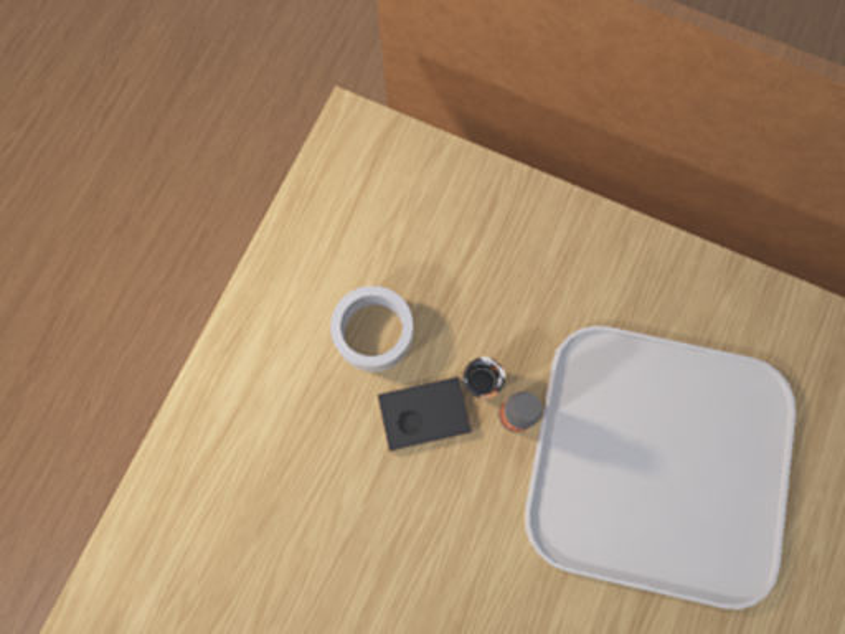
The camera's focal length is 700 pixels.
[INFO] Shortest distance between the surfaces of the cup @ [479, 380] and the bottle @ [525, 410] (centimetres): 1.2
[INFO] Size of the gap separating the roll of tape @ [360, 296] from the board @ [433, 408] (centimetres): 2.9
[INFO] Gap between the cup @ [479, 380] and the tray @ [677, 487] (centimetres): 6.2
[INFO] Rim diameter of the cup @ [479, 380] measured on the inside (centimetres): 4.1
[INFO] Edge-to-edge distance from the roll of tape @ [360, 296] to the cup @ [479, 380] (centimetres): 7.4
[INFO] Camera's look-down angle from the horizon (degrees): 77
